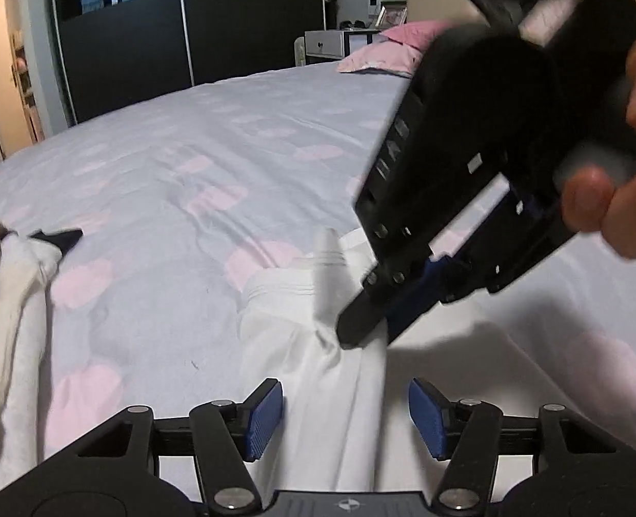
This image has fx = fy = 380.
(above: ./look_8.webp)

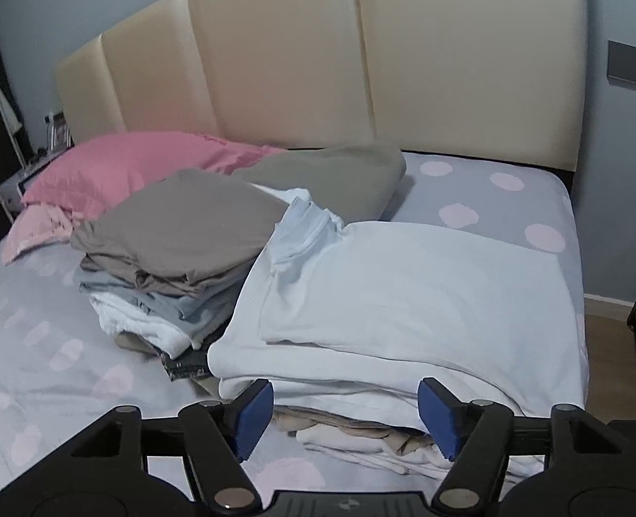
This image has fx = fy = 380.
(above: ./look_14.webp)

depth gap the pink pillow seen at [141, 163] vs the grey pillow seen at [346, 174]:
10.0 centimeters
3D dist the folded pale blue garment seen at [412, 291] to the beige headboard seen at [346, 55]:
67.4 centimeters
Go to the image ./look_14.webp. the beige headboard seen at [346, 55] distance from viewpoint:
78.9 centimeters
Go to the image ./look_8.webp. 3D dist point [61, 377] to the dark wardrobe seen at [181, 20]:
231.9 centimeters
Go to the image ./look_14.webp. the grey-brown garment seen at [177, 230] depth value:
41.7 centimeters
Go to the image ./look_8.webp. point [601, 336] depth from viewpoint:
20.8 centimeters
